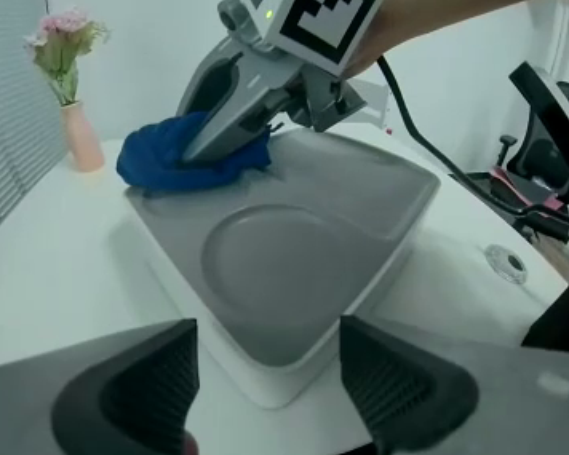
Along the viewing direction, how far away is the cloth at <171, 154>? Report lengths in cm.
17.3
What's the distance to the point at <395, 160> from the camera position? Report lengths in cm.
24.9
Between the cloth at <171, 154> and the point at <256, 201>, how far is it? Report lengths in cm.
7.8
